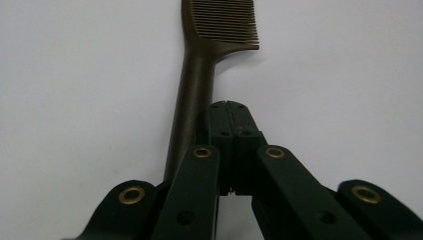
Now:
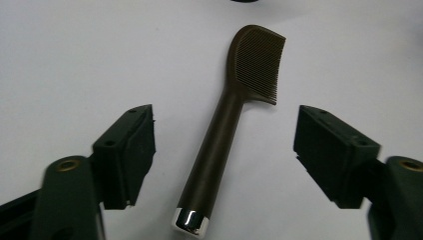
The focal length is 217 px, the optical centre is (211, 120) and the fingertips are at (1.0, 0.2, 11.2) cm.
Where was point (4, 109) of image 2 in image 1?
out of view
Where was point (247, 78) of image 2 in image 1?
[213, 28]
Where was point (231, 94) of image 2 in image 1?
[196, 58]
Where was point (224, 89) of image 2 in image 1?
[186, 53]
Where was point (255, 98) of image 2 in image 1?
[228, 51]
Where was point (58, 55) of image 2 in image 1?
out of view
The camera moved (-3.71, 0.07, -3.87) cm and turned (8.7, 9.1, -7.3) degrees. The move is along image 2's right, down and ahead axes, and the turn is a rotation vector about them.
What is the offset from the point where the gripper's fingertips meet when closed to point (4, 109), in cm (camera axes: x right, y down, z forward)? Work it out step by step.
Match in image 1: out of view, so can't triangulate
Depth: about 13.8 cm
Right of the camera = (x - centre x) * depth / focal length = (4 - 211) * 13.8 / 217 = -13.2 cm
Down from the camera = (y - centre y) * depth / focal length = (109 - 120) * 13.8 / 217 = -0.7 cm
Offset = (right, down, depth) - fingertips = (-13.2, -0.7, 13.8) - (1.0, 0.2, 11.2) = (-14.2, -0.9, 2.6) cm
Between the fingers? no
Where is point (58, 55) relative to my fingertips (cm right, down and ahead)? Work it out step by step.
Match in image 1: out of view, so can't triangulate
Depth: about 16.8 cm
Right of the camera: about -12.0 cm
Down from the camera: about -5.0 cm
Offset = (right, down, depth) - fingertips = (-12.0, -5.0, 16.8) - (1.0, 0.2, 11.2) = (-13.0, -5.2, 5.6) cm
Between the fingers? no
